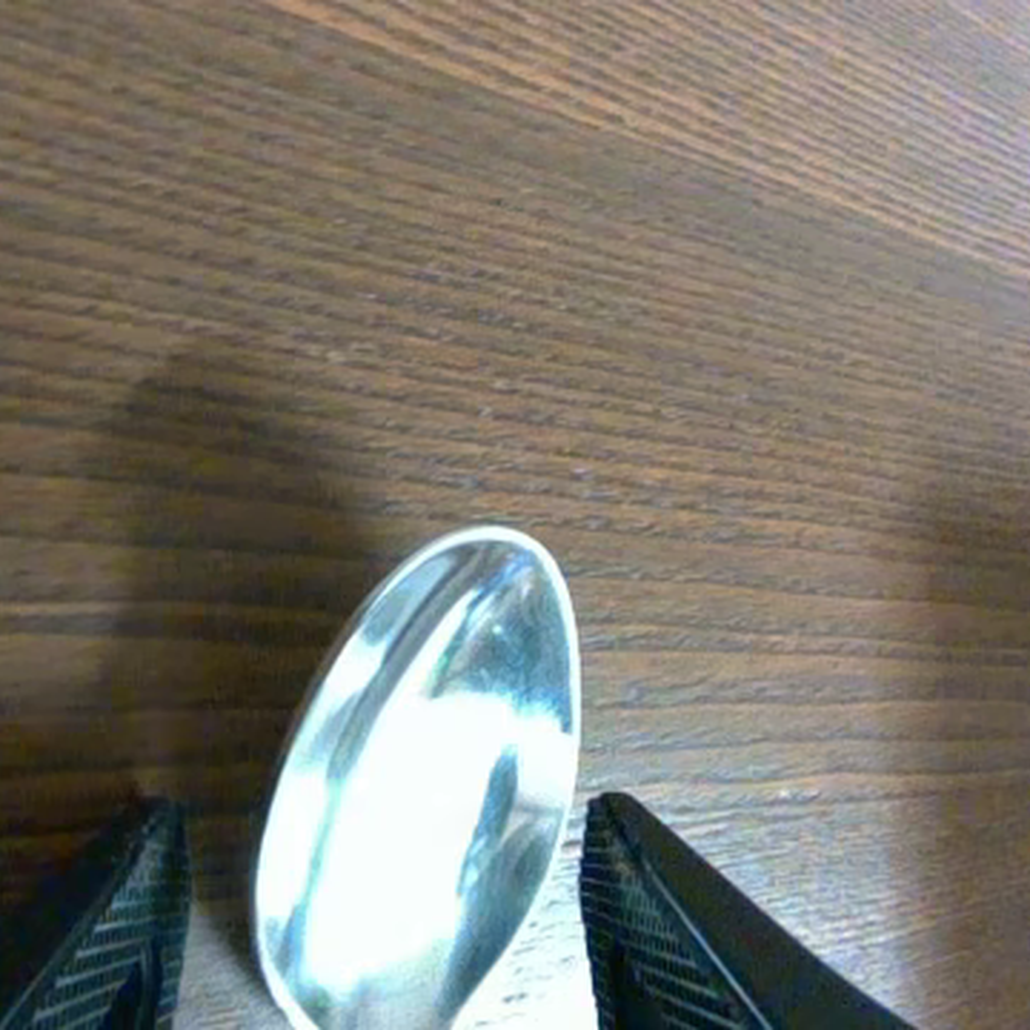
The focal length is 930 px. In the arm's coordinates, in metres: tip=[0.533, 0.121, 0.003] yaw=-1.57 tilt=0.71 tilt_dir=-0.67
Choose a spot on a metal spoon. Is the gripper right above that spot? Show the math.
Metal spoon: pixel (427, 773)
Spot straight below the gripper: (376, 843)
Error right in the picture ≈ 0.006 m
Error up in the picture ≈ 0.007 m
Picture right, in the arm's axes = (cos(yaw), sin(yaw)) = (cos(-1.57), sin(-1.57)) = (0.001, -1.000)
Picture up, in the arm's axes = (-sin(yaw), cos(yaw)) = (1.000, 0.001)
Move = error right · picture right + error up · picture up = 0.006 · (0.001, -1.000) + 0.007 · (1.000, 0.001) = (0.007, -0.006) m
New position = tip + move = (0.533, 0.121) + (0.007, -0.006) = (0.540, 0.115) m
Length of the move = √(0.007² + (-0.006)²) = 0.009 m
Lined up (within 0.02 m)? 0.009 < 0.02, so yes
